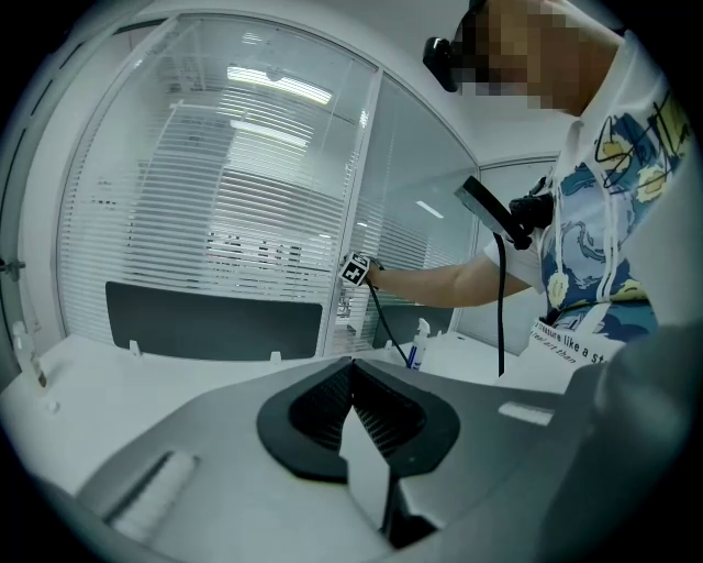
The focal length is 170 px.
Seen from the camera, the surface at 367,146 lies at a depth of 63.5 centimetres.
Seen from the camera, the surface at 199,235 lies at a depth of 40.8 centimetres.
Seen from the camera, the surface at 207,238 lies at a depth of 42.4 centimetres.
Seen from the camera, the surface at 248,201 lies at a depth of 47.7 centimetres.
